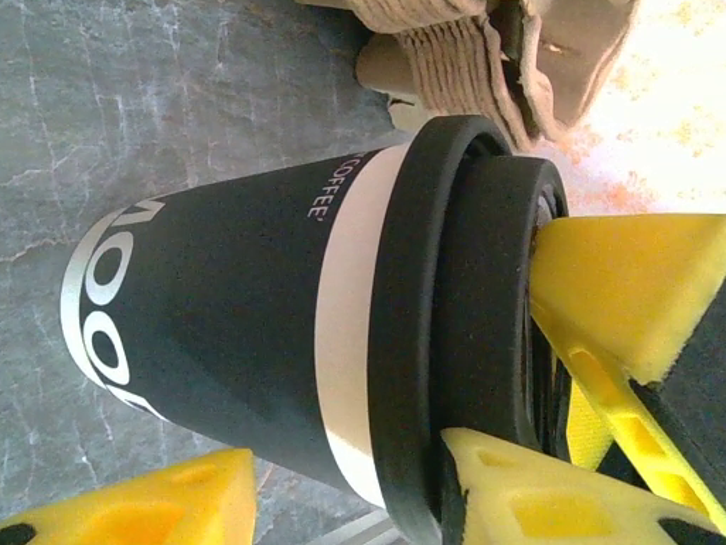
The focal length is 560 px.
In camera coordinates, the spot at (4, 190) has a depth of 0.135 m.
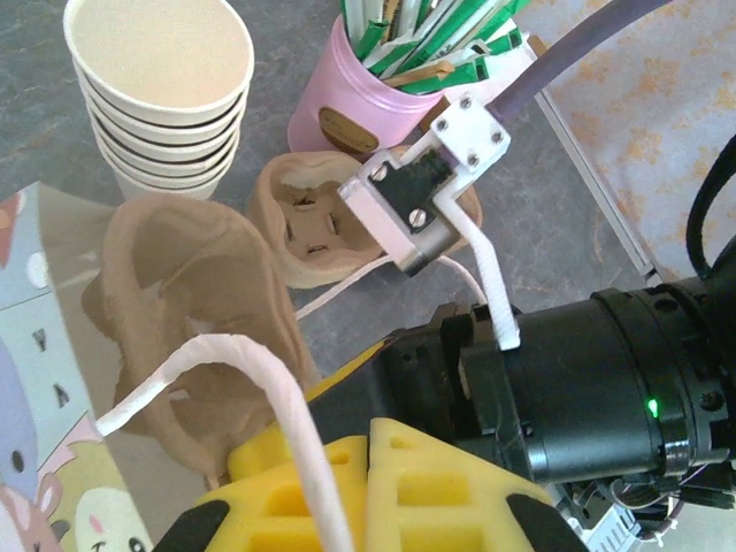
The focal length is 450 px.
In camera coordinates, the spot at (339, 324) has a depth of 0.433 m.
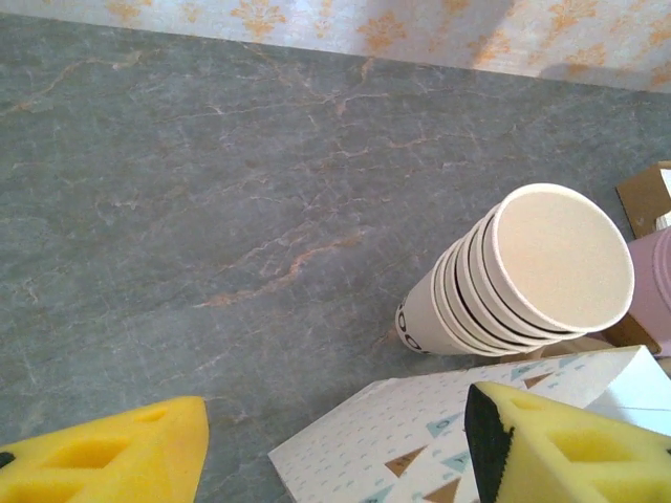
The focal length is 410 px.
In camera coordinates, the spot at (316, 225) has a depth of 0.419 m.
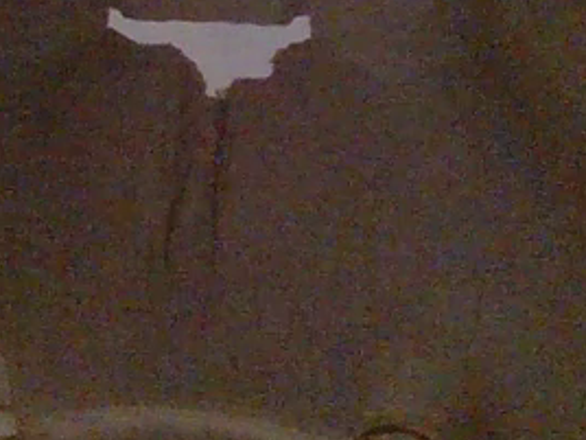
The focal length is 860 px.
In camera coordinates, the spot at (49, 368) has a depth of 0.088 m.
